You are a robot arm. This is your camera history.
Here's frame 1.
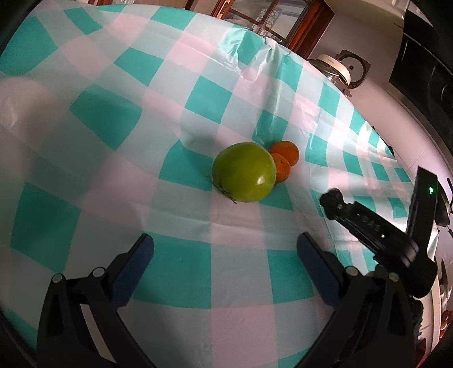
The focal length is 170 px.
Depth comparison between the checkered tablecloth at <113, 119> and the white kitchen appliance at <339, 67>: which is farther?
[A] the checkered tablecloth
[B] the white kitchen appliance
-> [B] the white kitchen appliance
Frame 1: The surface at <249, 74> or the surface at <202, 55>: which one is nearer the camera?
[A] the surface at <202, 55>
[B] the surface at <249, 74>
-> [A] the surface at <202, 55>
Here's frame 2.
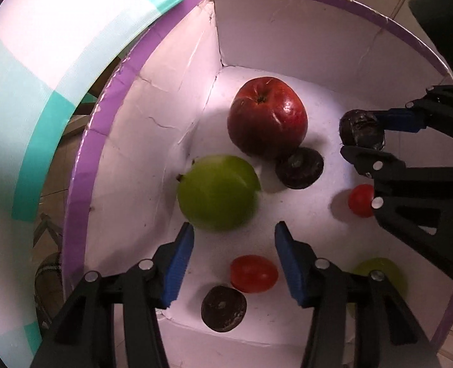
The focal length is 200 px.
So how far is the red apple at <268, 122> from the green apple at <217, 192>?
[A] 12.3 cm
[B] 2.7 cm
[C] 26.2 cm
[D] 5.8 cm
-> [D] 5.8 cm
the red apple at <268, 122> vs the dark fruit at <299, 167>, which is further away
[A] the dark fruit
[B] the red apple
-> [A] the dark fruit
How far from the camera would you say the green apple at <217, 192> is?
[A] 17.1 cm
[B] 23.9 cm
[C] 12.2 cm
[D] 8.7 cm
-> [C] 12.2 cm
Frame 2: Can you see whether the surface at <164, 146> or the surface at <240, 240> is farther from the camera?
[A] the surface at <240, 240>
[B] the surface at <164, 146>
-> [A] the surface at <240, 240>
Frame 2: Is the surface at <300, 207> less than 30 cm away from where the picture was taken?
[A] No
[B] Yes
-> [B] Yes
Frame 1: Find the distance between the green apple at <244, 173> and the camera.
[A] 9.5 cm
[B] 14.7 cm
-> [B] 14.7 cm
